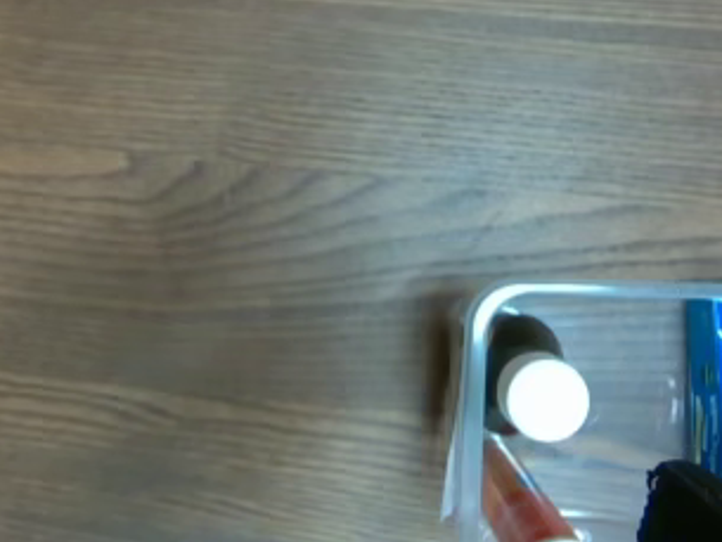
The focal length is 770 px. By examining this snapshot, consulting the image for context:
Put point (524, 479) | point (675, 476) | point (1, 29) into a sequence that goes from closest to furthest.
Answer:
point (675, 476) → point (524, 479) → point (1, 29)

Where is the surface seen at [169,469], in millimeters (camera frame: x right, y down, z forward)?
(-100, 102, 396)

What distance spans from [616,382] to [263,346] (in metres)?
0.18

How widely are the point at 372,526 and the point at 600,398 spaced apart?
0.13 meters

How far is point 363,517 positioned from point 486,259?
0.15 meters

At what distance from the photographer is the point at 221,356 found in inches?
15.62

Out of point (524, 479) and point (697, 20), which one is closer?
point (524, 479)

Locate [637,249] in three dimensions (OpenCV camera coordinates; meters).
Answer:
(0.139, -0.012, 0.409)

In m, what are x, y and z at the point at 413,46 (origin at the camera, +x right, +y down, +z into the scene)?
(0.026, -0.118, 0.400)

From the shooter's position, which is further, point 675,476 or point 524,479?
point 524,479

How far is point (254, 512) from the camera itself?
39.9cm

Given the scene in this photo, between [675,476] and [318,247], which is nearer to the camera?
[675,476]

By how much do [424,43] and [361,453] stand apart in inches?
8.42

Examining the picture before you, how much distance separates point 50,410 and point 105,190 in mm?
119

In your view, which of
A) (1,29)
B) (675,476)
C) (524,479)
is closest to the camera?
(675,476)

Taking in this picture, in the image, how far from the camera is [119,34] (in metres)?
0.39

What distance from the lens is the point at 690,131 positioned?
0.41m

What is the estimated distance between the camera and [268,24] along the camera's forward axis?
39.5 centimetres

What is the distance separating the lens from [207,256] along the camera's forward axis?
395 mm

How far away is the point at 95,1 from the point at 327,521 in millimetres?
298

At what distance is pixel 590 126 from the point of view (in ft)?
1.33

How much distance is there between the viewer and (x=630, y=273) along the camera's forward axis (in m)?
0.41

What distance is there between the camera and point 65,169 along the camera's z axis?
0.39m
